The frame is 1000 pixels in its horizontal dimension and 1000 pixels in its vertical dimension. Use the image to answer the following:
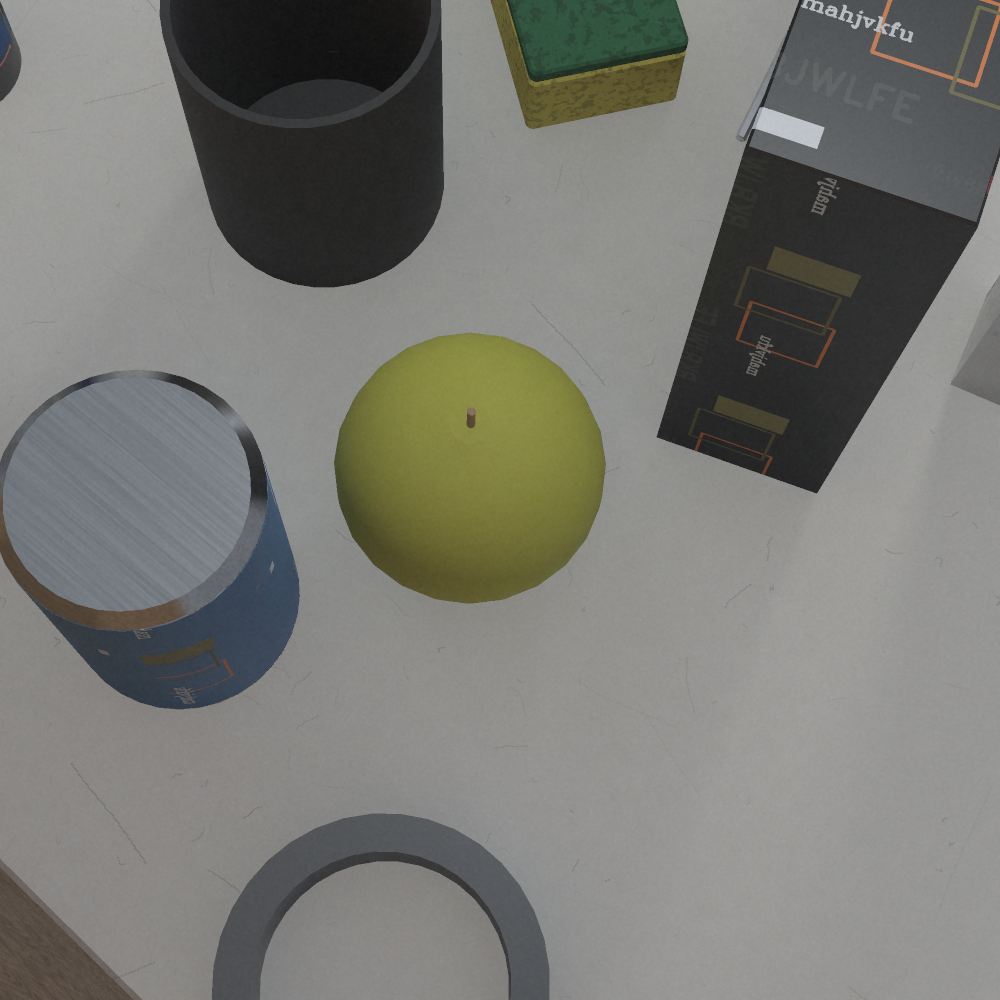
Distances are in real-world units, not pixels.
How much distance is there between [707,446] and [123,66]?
253 millimetres

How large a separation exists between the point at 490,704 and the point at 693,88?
239 mm

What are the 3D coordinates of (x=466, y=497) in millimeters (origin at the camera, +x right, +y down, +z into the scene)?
(-10, -1, 510)

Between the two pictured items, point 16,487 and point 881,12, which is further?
point 16,487

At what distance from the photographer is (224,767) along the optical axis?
557mm

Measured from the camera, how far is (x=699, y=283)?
24.19 inches

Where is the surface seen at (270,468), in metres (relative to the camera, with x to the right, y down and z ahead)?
(-0.077, -0.011, 0.589)

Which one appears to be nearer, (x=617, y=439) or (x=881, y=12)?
(x=881, y=12)

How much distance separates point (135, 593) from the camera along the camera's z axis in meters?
0.461

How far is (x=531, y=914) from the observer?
0.521 meters

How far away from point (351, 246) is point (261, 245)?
0.031m

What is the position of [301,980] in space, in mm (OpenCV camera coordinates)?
(-61, 147, 537)

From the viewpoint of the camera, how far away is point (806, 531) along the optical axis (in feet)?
1.924

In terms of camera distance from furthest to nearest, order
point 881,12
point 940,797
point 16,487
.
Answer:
point 940,797, point 16,487, point 881,12

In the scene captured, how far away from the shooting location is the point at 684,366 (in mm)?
535

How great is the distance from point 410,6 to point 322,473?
15.4 cm

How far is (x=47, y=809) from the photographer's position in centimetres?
55.2

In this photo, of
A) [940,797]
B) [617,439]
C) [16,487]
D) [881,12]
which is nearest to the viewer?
[881,12]

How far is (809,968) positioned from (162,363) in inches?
11.42

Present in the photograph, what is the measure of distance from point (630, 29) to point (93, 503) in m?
0.260

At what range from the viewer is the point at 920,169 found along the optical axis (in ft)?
1.349

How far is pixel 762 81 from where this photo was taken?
25.14 inches
